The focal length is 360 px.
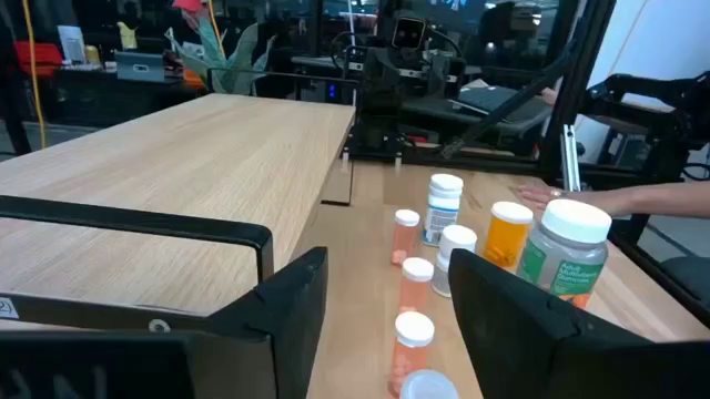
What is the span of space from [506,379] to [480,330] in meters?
0.012

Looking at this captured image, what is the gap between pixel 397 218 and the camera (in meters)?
0.400

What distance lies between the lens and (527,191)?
682 mm

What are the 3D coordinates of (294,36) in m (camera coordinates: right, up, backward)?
(-0.415, 1.096, -2.330)

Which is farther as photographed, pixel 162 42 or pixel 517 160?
pixel 162 42

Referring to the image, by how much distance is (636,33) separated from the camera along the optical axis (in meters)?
1.706

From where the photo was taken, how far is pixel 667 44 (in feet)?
5.381

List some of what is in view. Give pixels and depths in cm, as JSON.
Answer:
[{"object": "bottles", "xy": [416, 294], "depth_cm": 31.4}]

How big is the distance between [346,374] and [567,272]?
0.203 meters

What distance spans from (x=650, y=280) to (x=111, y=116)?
2.923 meters

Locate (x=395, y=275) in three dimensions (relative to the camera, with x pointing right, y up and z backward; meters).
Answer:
(0.042, -0.081, -0.408)

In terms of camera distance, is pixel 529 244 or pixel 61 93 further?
pixel 61 93

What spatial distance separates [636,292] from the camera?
419 millimetres

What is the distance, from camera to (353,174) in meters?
0.702

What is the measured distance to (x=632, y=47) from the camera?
172.5 cm

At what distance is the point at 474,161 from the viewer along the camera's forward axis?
793 mm

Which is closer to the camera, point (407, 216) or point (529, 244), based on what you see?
point (529, 244)

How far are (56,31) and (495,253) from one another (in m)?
3.415
